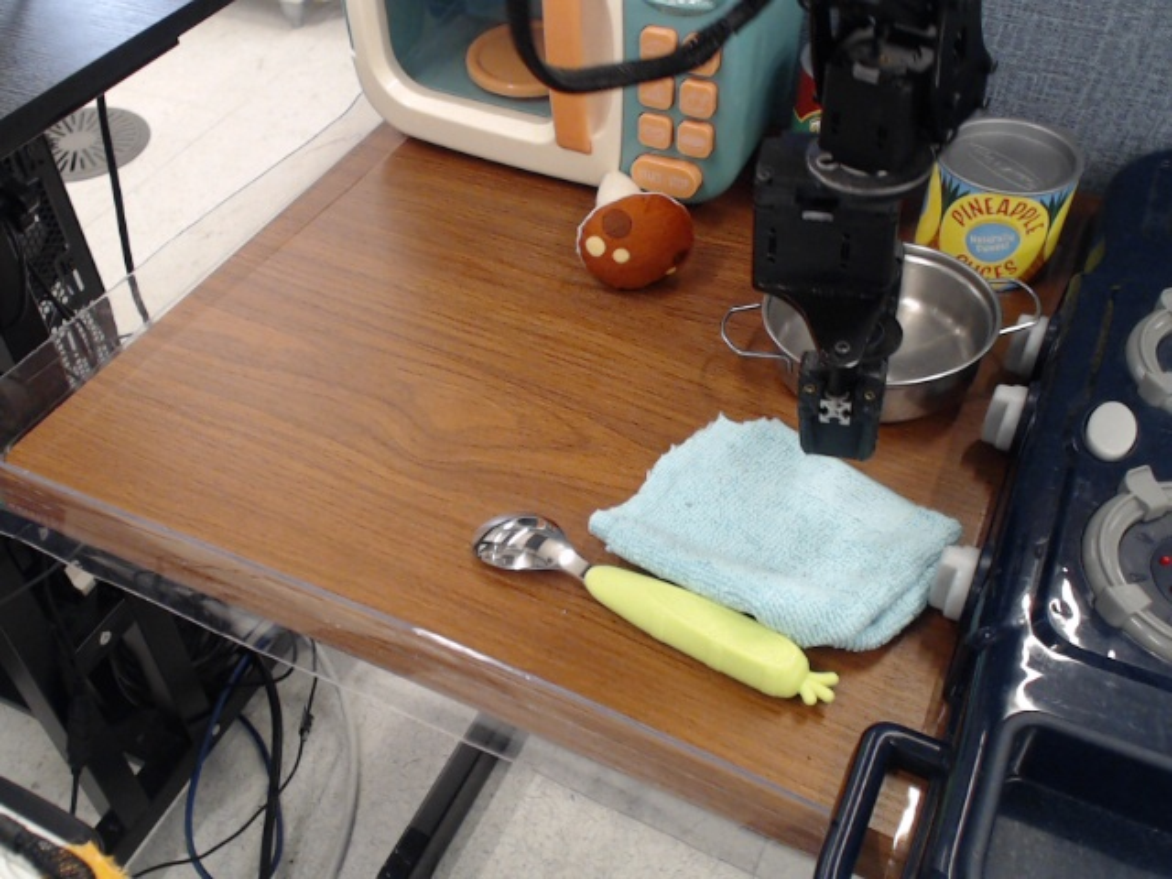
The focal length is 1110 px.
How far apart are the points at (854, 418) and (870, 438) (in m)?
0.014
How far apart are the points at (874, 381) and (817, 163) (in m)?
0.074
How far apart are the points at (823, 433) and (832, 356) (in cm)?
5.4
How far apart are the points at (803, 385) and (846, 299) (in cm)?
3.3
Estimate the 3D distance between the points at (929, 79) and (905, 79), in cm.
1.3
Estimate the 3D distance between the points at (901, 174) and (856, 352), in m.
0.057
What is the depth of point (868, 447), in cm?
40.0
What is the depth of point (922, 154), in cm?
35.3
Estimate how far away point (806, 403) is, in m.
0.387
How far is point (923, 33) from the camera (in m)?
0.311
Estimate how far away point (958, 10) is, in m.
0.307
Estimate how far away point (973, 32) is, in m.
0.323
